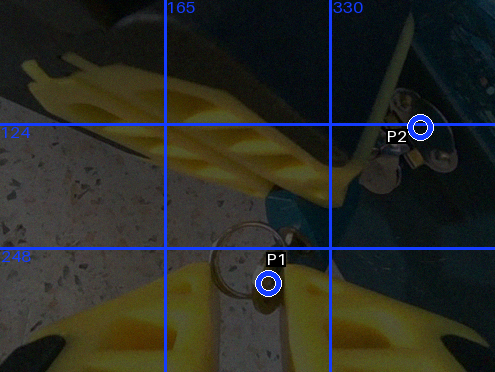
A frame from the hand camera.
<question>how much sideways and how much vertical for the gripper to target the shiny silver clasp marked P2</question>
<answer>Right: 0.042 m and up: 0.022 m</answer>
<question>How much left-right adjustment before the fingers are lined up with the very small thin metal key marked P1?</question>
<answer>Right: 0.004 m</answer>
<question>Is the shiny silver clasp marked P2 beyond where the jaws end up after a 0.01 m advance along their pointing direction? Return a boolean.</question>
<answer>True</answer>
